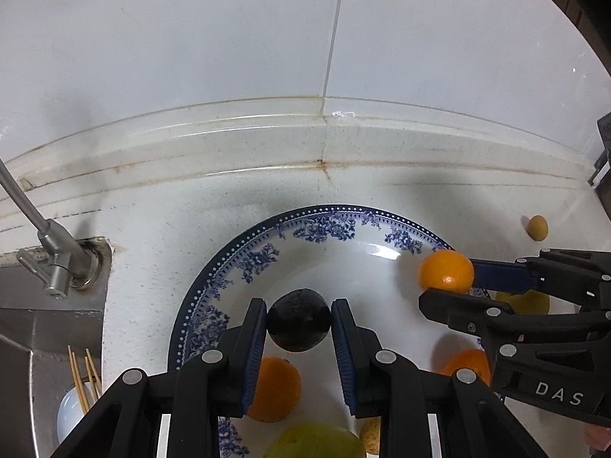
**Question:** Set the gripper width for the dark fruit at column 300, row 316: how wide is it?
**Answer:** My estimate is 2.8 cm.

**Question:** Determine the distance from the dark fruit at column 300, row 316 to the small tan fruit at column 371, row 428.
**Answer:** Looks like 7.5 cm.

**Question:** Camera-wise, the blue-and-white plate or the small tan fruit at column 371, row 428, which is closer?
**Answer:** That would be the small tan fruit.

